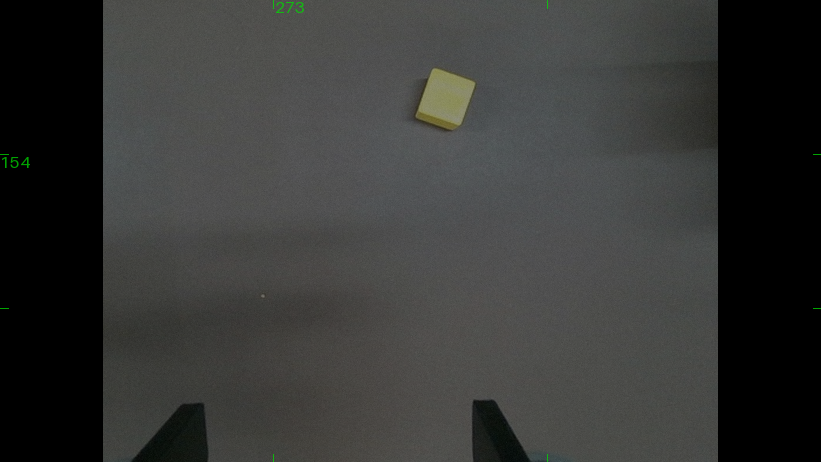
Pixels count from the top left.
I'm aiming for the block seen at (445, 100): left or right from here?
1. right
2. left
1
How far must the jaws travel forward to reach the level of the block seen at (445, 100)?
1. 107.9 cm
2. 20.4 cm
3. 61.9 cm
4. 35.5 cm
4
